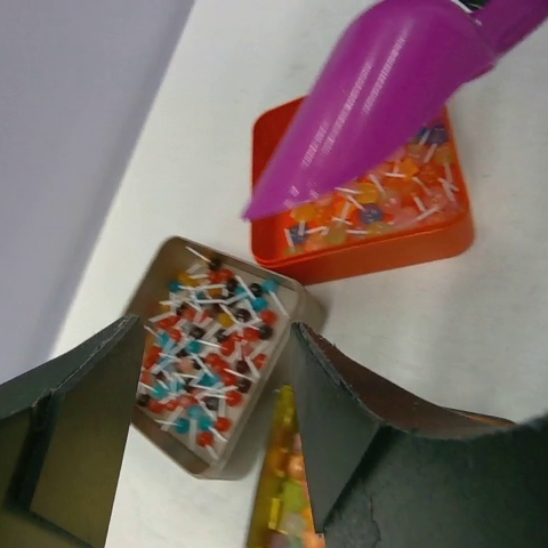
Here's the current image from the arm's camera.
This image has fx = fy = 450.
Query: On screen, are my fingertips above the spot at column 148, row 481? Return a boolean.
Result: True
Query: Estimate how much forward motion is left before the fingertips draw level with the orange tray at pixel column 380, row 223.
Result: 8.6 in
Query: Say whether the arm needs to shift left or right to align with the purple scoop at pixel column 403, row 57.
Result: Right
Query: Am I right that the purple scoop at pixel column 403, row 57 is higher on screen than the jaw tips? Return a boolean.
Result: True
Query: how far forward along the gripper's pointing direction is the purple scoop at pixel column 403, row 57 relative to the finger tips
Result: 3.1 in
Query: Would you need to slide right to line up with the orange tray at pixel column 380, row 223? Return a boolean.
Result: True
